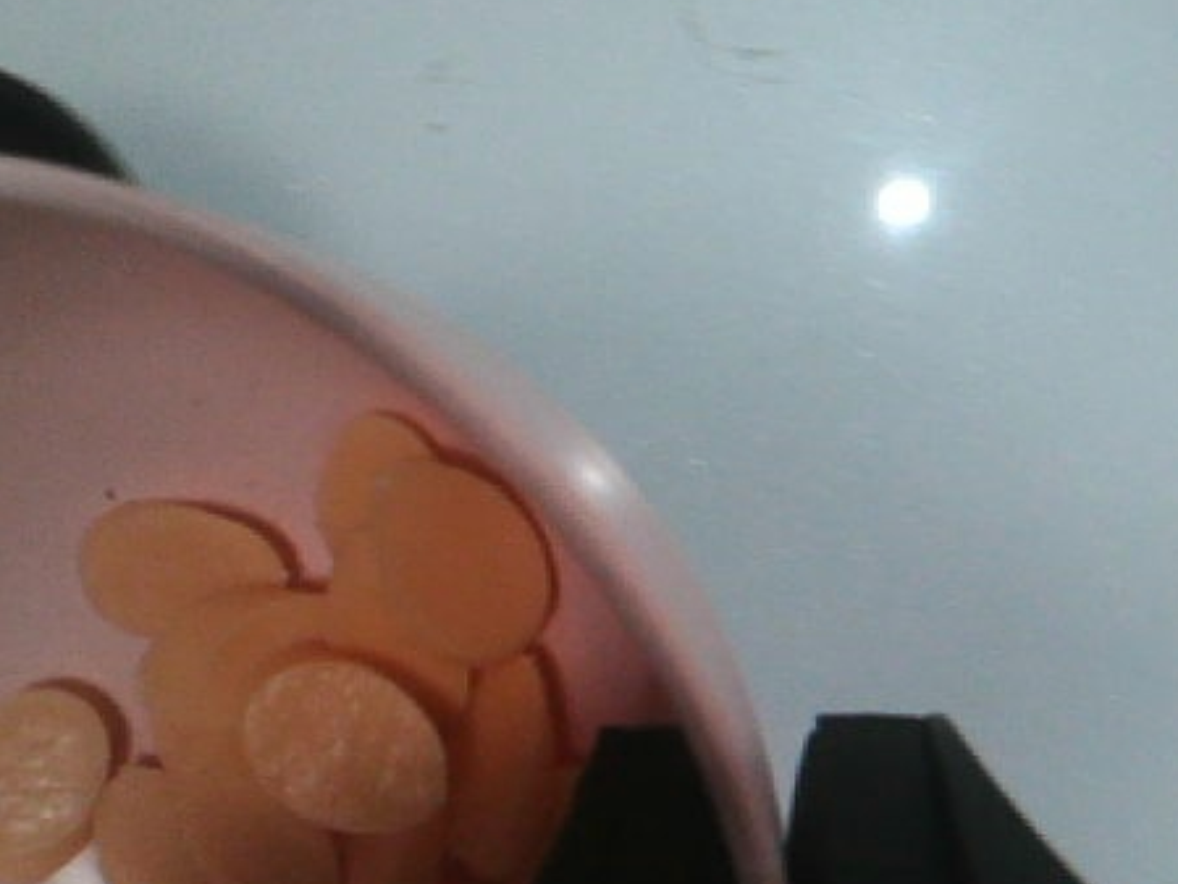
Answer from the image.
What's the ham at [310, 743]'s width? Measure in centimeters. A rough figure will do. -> 2 centimeters.
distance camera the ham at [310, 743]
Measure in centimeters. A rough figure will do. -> 14 centimeters.
